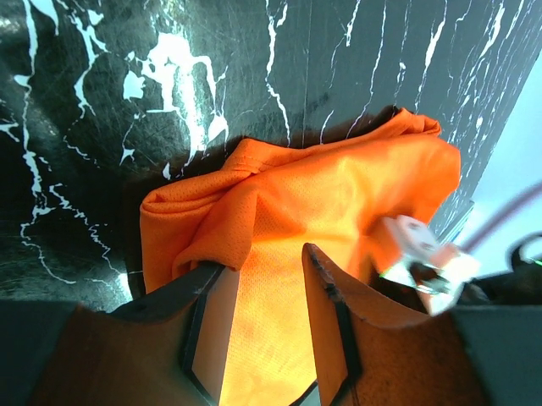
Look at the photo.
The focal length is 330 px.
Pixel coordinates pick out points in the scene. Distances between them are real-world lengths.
Going straight from the point at (x=454, y=156) to the point at (x=407, y=115) covers 0.05 metres.
The distance from the camera to the point at (x=172, y=245) comes out to 0.12 metres.
Depth comparison of the point at (x=514, y=366) and the point at (x=407, y=115): the farther is the point at (x=407, y=115).
Along the depth axis, the point at (x=454, y=156) lies beyond the point at (x=192, y=188) by 0.11 metres.
The distance between the lens and the point at (x=453, y=53) is 0.25 metres.
Looking through the camera, the point at (x=289, y=376) is about 0.21 metres away.
The real-world distance between the point at (x=453, y=53) and the point at (x=514, y=366) is approximately 0.28 metres.
